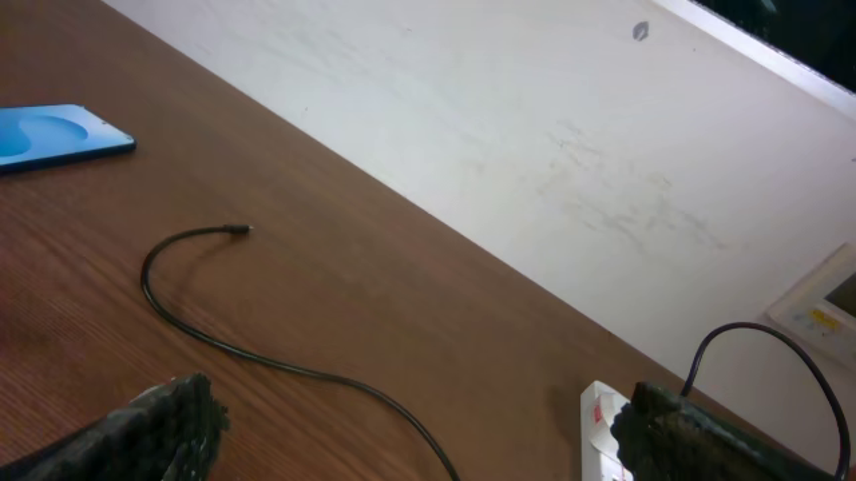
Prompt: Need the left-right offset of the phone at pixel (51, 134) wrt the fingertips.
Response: left: 314 millimeters

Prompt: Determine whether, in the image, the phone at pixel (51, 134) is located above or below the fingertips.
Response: above

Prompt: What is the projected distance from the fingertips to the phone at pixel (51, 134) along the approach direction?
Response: around 290 millimeters

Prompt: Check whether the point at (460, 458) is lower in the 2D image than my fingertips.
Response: yes

